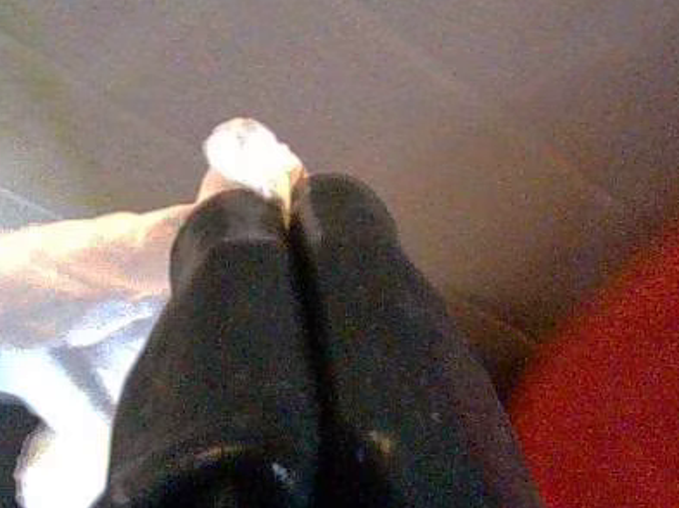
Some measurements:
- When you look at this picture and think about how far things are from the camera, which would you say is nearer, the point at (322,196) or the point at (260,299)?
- The point at (260,299).
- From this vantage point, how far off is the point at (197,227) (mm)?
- 81 millimeters.
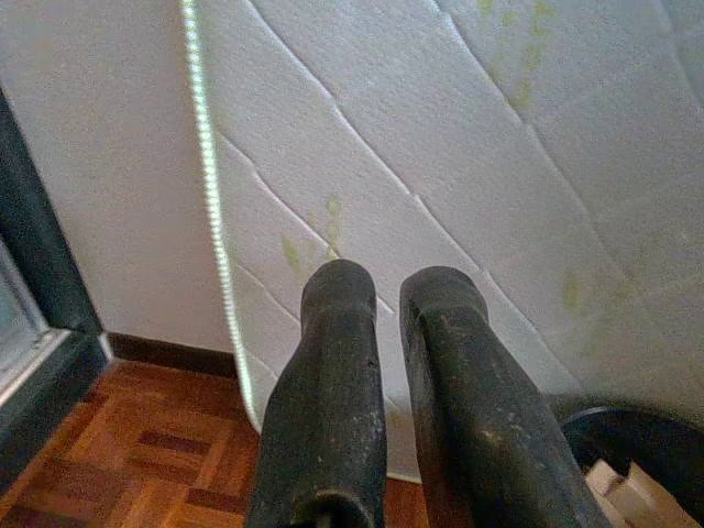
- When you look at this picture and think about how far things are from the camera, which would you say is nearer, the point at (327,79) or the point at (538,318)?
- The point at (327,79).
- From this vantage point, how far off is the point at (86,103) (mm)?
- 563 millimeters.
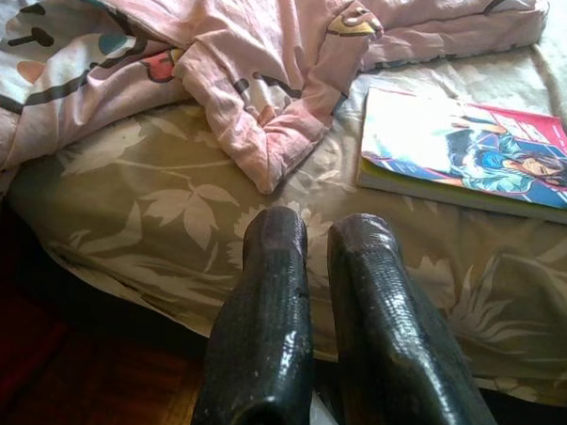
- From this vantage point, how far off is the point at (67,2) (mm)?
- 359 millimeters.
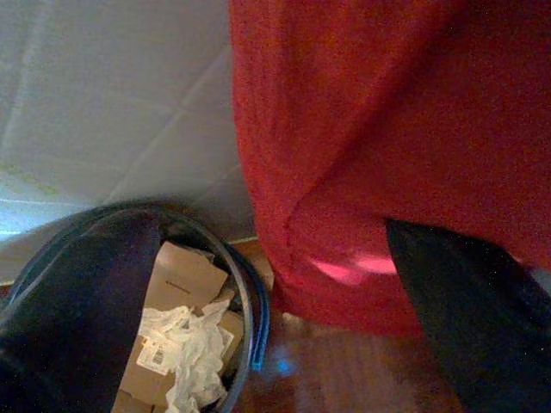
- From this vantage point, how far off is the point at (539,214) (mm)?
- 74 millimeters.
